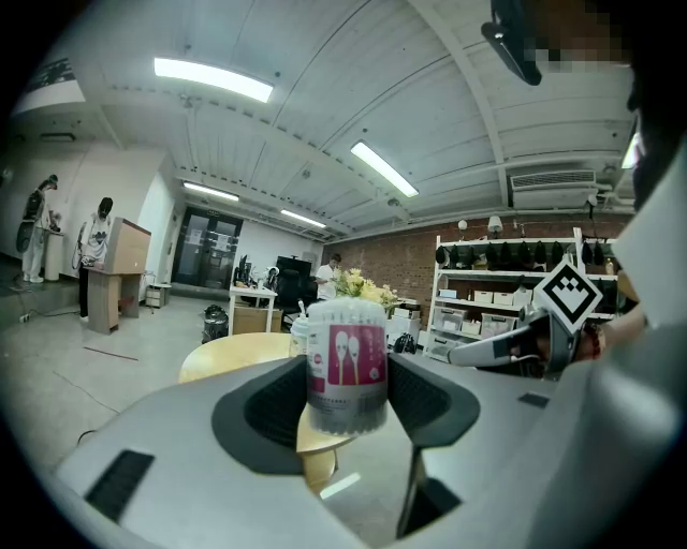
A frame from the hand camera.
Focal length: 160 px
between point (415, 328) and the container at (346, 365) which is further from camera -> point (415, 328)
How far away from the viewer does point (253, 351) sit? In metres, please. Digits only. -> 0.480
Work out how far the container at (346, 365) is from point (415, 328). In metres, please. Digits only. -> 3.075
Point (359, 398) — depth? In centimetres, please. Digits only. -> 7.1
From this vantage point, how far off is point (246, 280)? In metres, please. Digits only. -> 2.313
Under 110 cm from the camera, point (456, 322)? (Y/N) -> N
